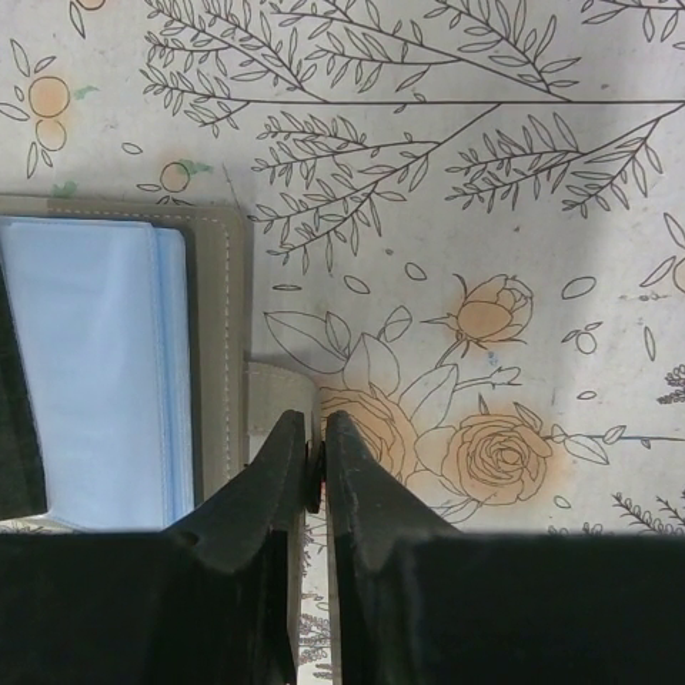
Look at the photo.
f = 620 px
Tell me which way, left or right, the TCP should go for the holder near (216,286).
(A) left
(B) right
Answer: A
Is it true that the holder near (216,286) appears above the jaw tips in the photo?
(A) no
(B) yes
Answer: B
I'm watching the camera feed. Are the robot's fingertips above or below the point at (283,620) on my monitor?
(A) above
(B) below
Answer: A
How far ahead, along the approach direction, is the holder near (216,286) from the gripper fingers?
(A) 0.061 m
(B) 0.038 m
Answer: B
